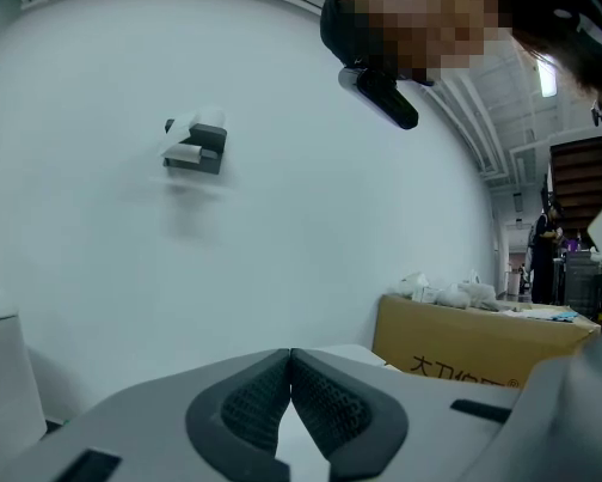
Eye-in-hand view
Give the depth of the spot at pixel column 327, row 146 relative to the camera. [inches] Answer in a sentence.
Relative to the camera, the spot at pixel column 327, row 146 sits at a depth of 29.3in.
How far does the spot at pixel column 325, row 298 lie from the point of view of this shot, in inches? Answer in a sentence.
Looking through the camera, the spot at pixel column 325, row 298 is about 26.3in away.
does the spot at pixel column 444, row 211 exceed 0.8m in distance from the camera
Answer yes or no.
Yes
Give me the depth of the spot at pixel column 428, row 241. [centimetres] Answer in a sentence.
In camera coordinates, the spot at pixel column 428, row 241 has a depth of 101.8cm.
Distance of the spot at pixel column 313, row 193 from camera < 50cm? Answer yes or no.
No
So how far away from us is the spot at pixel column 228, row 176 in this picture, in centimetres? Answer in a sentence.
The depth of the spot at pixel column 228, row 176 is 56.2cm.
